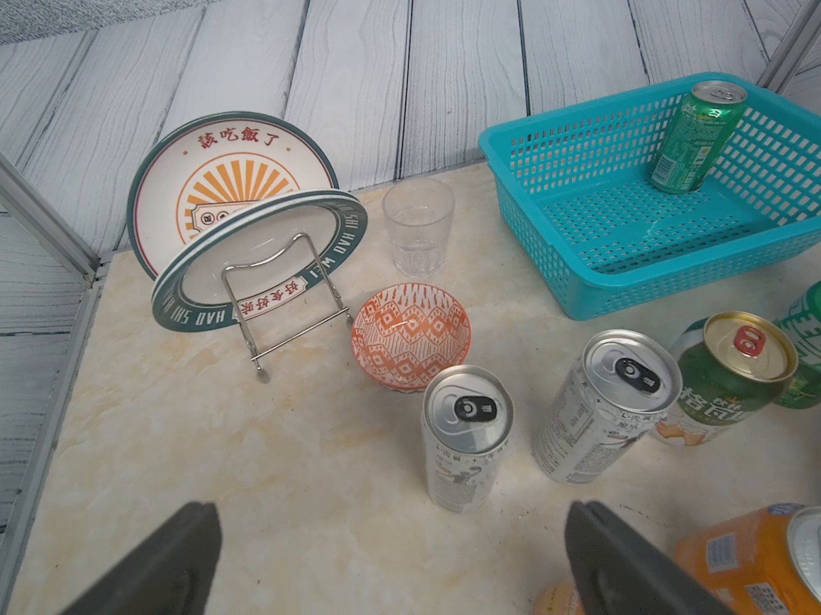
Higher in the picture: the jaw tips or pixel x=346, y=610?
the jaw tips

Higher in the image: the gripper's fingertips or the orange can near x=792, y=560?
the gripper's fingertips

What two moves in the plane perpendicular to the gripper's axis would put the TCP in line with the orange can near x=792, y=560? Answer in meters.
right 0.209 m, down 0.108 m

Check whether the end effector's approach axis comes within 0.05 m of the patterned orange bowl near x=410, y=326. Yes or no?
no

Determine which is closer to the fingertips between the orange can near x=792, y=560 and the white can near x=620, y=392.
the white can

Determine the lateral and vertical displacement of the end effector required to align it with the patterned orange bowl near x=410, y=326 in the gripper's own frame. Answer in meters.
right 0.032 m, down 0.122 m

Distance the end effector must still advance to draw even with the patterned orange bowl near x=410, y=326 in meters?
0.288 m

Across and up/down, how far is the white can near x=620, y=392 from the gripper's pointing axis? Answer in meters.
right 0.140 m, down 0.057 m

